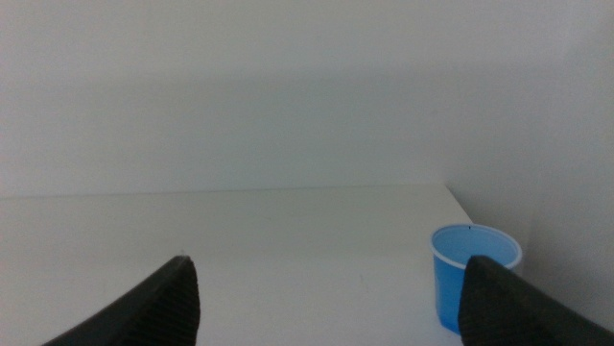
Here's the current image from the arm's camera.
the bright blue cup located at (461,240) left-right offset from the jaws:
right by 13 cm
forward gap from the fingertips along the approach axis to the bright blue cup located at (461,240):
24 cm
